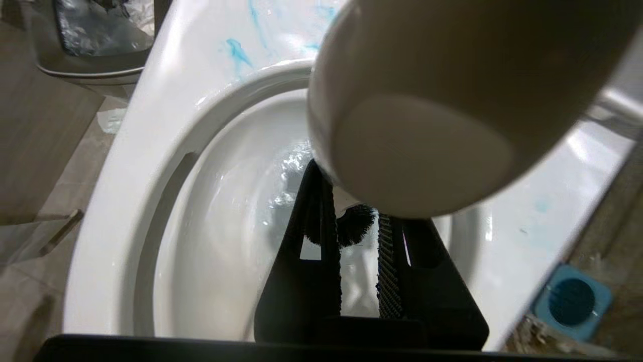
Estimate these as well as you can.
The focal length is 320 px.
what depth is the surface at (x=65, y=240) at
69.2 centimeters
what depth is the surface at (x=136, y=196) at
27.2 centimeters
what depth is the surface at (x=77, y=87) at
61.5 centimeters
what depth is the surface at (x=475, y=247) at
28.8 centimeters
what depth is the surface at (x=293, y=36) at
27.0 centimeters
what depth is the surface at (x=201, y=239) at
38.1 centimeters
